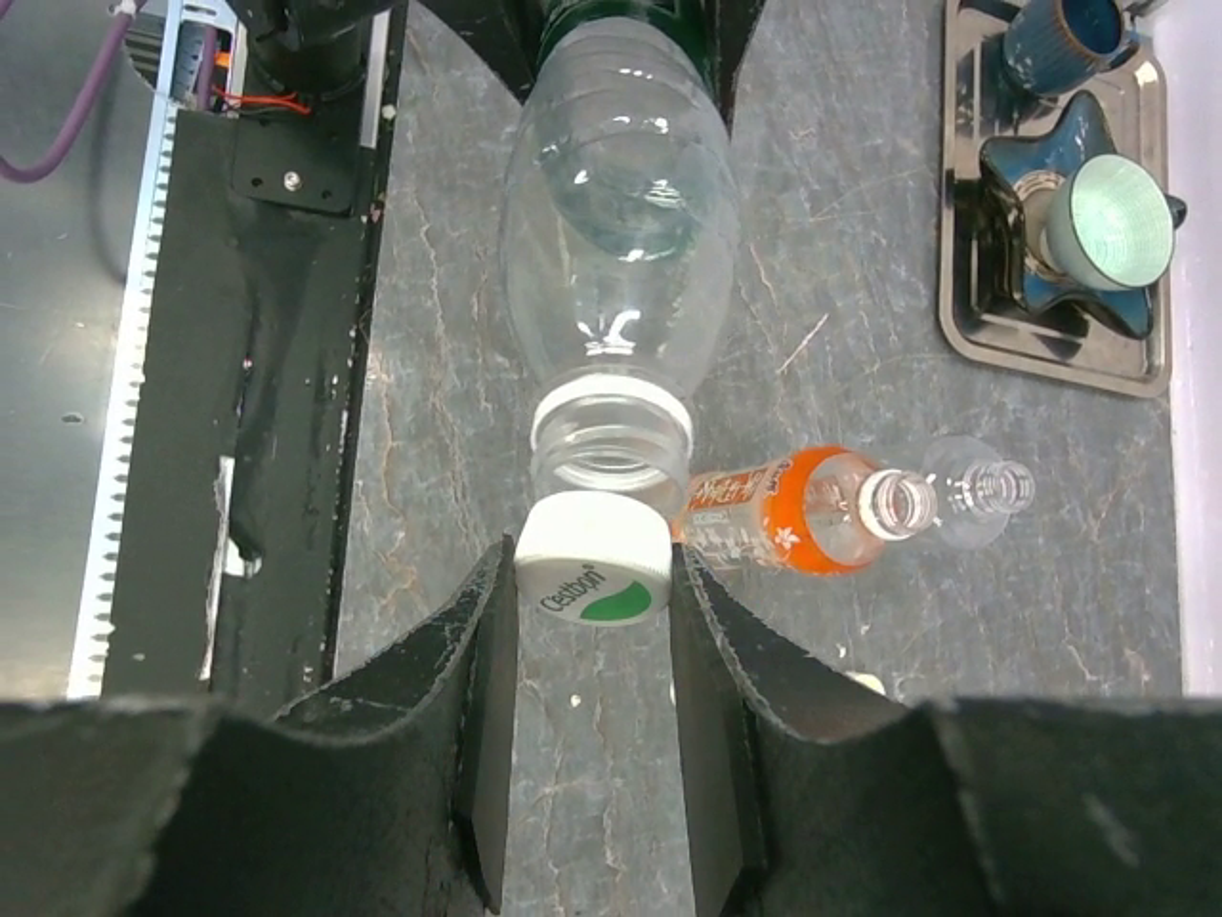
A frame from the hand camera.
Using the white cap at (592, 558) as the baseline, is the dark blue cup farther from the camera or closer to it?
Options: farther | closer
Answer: farther
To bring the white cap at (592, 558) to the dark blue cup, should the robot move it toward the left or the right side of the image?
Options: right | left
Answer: right
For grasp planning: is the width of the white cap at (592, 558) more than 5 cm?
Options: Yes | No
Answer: No
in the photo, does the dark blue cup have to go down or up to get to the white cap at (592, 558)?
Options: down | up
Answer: down
